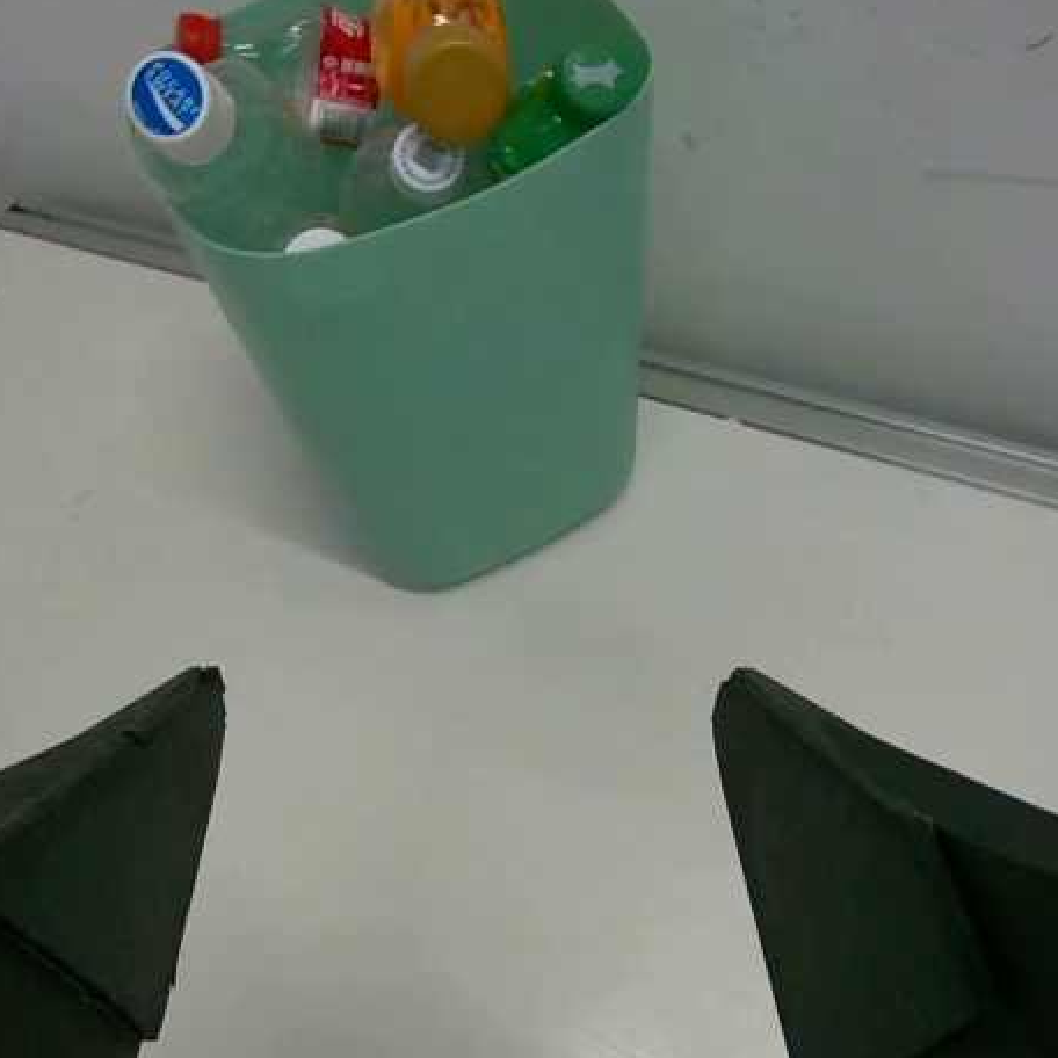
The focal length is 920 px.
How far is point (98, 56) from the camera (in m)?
0.72
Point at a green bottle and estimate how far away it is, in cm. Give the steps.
Position in the image: (595, 82)
Edge pixels: (491, 147), (644, 50)
Span in pixels = √((644 − 491)² + (147 − 50)²) = 181 px
Physical span ≈ 6.9 cm
Distance from the camera = focal length × physical span / span in pixels = 920 × 6.9 / 181 = 35.1 cm
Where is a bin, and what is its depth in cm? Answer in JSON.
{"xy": [446, 358], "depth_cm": 38.6}
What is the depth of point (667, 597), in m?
0.52
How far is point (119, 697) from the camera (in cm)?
53.8
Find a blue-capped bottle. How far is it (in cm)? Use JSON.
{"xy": [228, 151], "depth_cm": 33.2}
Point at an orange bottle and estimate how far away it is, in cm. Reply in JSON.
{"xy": [439, 52], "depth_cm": 34.1}
